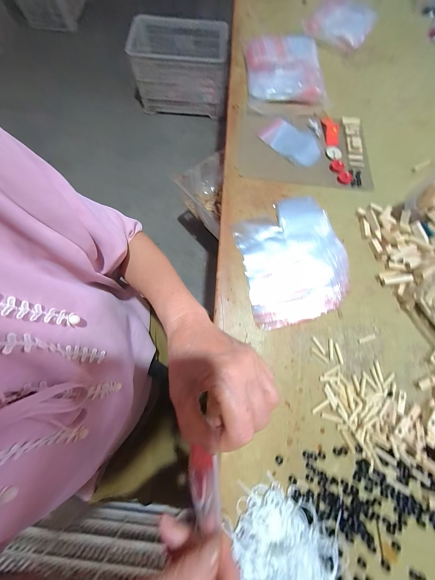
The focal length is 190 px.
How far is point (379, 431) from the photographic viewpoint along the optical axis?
0.270m

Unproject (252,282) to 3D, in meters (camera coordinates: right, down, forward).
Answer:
(0.061, -0.014, 0.333)

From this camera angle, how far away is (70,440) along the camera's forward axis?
220 mm

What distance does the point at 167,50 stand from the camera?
4.501 ft

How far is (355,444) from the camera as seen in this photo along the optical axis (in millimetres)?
272

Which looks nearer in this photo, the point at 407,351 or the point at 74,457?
the point at 74,457

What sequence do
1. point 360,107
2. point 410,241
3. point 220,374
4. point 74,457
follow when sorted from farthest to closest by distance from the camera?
point 360,107
point 410,241
point 74,457
point 220,374

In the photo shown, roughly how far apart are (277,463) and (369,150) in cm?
70.6

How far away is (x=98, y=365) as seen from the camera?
242 mm

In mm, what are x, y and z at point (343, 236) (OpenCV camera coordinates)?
(245, -105, 379)

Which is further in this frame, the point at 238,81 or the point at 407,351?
the point at 238,81

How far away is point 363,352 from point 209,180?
1.020 metres

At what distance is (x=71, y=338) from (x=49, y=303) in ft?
0.157

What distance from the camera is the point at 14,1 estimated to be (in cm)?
142.1

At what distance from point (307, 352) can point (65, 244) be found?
34.8cm

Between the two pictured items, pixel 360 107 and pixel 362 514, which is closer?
pixel 362 514

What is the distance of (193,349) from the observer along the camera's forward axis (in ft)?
0.580

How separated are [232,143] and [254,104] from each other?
0.453 ft

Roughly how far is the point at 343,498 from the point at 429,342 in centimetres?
26.6

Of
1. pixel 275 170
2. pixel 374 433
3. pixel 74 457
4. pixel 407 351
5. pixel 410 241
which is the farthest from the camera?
pixel 275 170

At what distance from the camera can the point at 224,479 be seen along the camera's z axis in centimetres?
25.4

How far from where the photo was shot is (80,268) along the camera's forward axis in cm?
22.3

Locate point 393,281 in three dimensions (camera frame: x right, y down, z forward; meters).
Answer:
(0.306, -0.014, 0.337)
